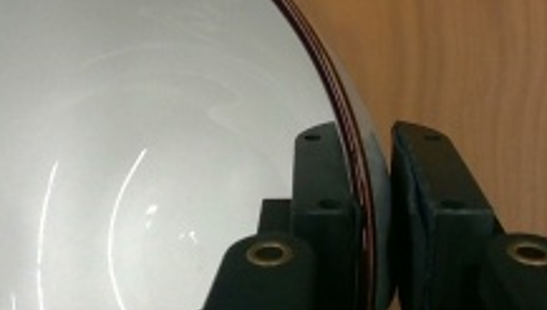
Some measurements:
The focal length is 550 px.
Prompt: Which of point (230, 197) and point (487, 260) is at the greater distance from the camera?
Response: Point (230, 197) is more distant.

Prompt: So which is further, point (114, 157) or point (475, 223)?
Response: Point (114, 157).

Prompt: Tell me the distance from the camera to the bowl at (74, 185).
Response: Close to 0.172 metres.

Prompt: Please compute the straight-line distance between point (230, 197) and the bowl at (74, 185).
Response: Estimated: 0.049 metres.

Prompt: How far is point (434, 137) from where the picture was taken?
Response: Looks like 0.107 metres.

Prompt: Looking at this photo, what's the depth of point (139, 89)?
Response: 0.160 metres, roughly.

